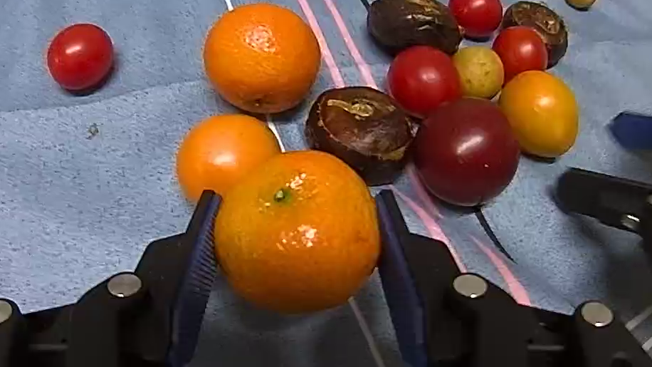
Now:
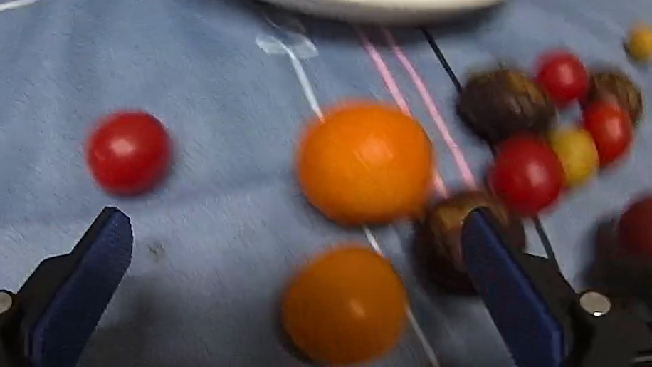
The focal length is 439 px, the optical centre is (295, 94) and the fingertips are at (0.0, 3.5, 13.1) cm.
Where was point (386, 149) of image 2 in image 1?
[269, 36]
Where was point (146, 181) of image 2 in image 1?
[92, 80]
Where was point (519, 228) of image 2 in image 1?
[402, 119]
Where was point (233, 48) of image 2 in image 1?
out of view
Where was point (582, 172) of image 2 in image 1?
[481, 80]
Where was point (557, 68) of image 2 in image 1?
out of view
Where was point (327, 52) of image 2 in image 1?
out of view
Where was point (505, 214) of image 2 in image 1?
[390, 107]
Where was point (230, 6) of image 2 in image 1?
out of view
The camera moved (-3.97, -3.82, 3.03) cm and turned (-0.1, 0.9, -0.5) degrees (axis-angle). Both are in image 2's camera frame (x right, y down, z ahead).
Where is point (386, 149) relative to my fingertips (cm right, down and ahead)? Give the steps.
Same point in image 1: (269, 36)
Lens distortion: small
With the camera's turn undone = (269, 36) rotated by (0.1, -0.9, 0.5) degrees = (263, 35)
Disparity in x = 263 − 386 = -123 px
Pixels from centre = 263 − 295 = -32 px
Depth = (focal length × move right − pixels from centre × move ahead) / disparity = (439 × (-3.97) − (-32) × 3.03) / (-123) = (-1742.83 − (-96.96)) / (-123) = -1645.87 / (-123) = 13.4 cm
Right of the camera = (x − centre x) × depth / focal length = (386 − 295) × 13.4 / 439 = 2.8 cm
Down from the camera = (y − centre y) × depth / focal length = (149 − 94) × 13.4 / 439 = 1.7 cm
From the fingertips = (right, down, depth) − fingertips = (2.8, 1.7, 13.4) − (0.0, 3.5, 13.1) = (2.8, -1.8, 0.3) cm
Would the fingertips close on that exact spot? maybe
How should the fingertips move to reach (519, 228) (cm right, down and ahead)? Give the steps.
Same point in image 1: (402, 119)
Lens distortion: too large to triangulate
Depth by eye ≈ 13.4 cm
Right of the camera ≈ 7.8 cm
Down from the camera ≈ 4.7 cm
From the fingertips = (right, down, depth) − fingertips = (7.8, 4.7, 13.4) − (0.0, 3.5, 13.1) = (7.8, 1.2, 0.3) cm
Would the fingertips close on that exact spot? no
